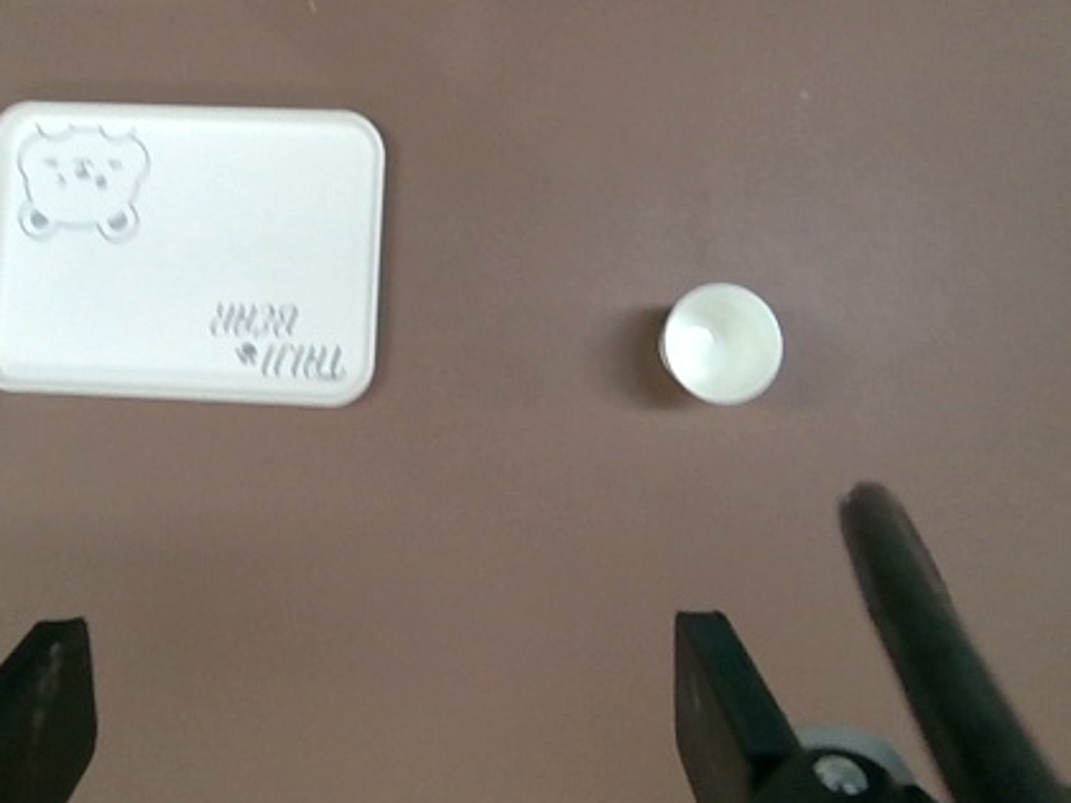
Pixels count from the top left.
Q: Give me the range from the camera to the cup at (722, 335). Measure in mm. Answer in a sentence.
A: Looking through the camera, the cup at (722, 335) is about 667 mm away.
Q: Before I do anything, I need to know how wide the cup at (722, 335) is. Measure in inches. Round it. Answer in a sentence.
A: For the cup at (722, 335), the width is 3 in.
